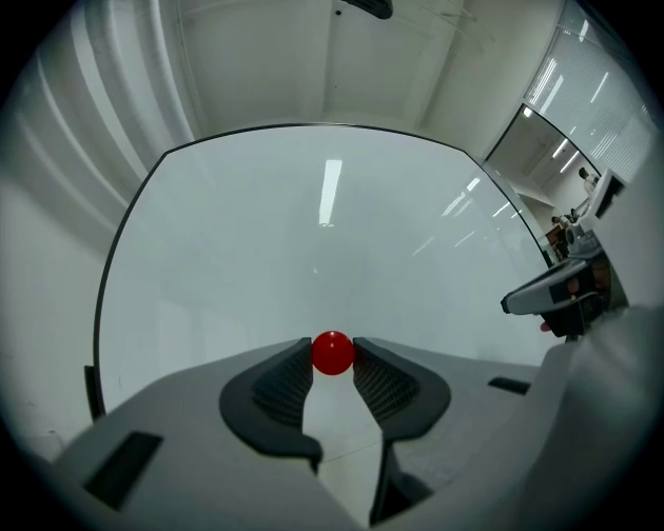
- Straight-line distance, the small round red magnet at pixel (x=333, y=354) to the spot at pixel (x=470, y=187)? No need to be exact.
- 58 cm
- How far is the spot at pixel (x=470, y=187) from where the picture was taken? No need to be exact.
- 36 cm
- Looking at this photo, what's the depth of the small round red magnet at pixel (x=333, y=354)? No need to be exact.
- 10 cm
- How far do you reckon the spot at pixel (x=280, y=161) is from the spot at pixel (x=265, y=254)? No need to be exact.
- 22 cm
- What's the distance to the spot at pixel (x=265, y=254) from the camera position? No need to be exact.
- 20 cm
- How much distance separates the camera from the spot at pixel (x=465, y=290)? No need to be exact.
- 21 cm
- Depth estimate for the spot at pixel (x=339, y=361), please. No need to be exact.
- 10 cm
